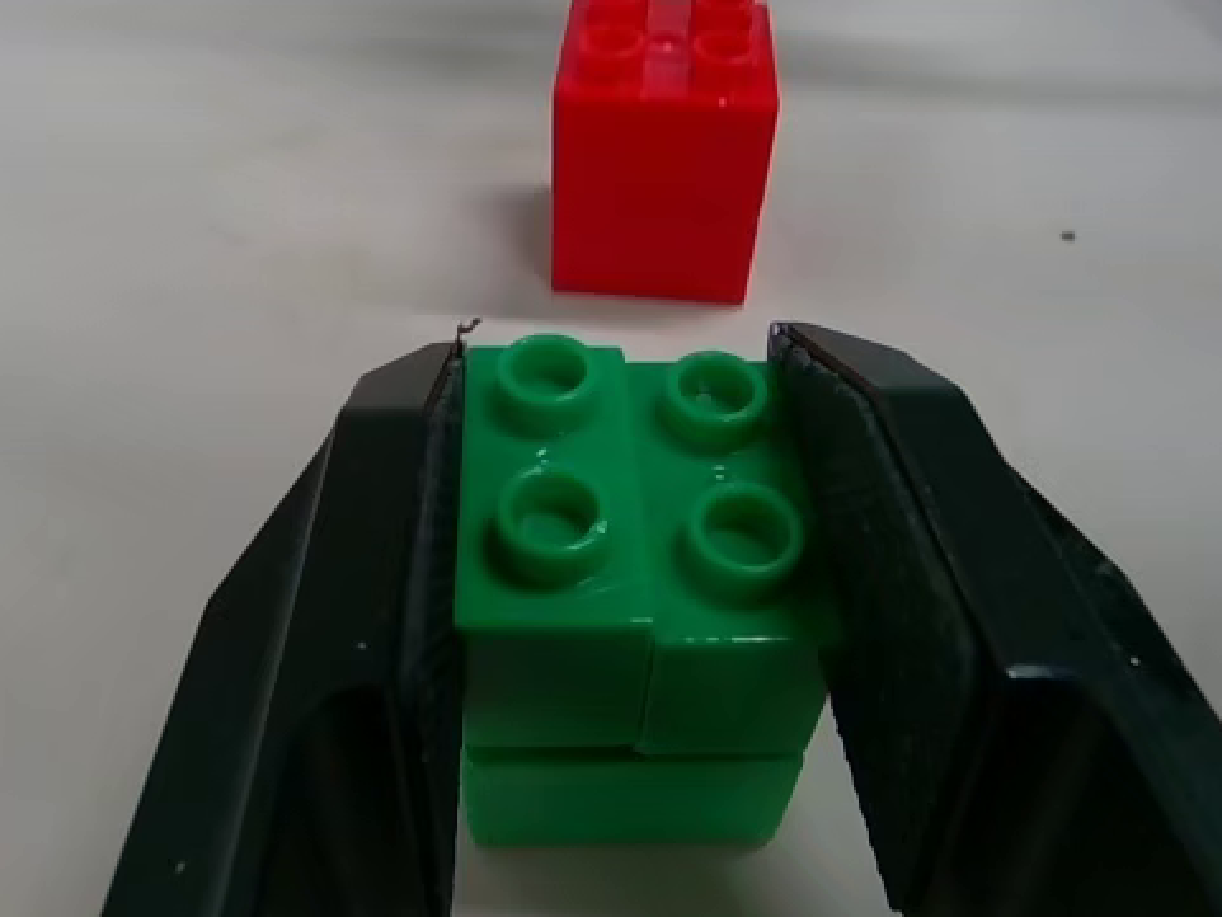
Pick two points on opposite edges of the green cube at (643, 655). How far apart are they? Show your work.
Actual size ≈ 4.3 cm
Endpoints: (642, 841), (647, 363)
Apparent size = √((647 − 642)² + (841 − 363)²) = 478 px
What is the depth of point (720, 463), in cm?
8.7
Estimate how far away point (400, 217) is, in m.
0.169
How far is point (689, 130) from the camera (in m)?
0.138
